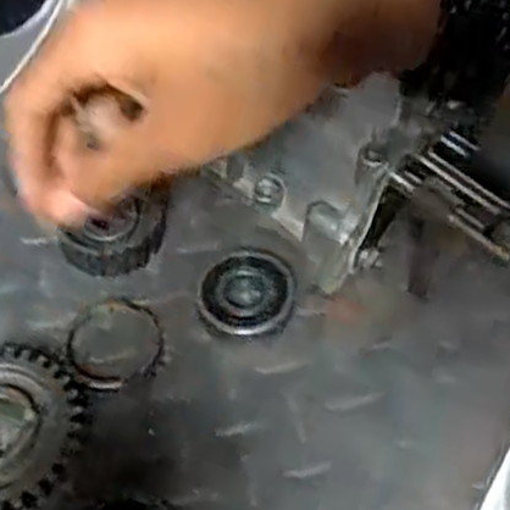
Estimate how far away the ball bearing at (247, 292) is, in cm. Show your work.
Edges: (198, 292), (295, 292)
Physical size ≈ 5.0 cm
Apparent size = 295 - 198 = 97 px
Focal length ≈ 920 px
Depth = focal length · physical size / apparent size = 920 · 5.0 / 97 = 47.4 cm
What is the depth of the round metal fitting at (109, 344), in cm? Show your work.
Edges: (66, 345), (164, 345)
Physical size ≈ 4.9 cm
Apparent size = 164 - 66 = 98 px
Depth = focal length · physical size / apparent size = 920 · 4.9 / 98 = 46.0 cm
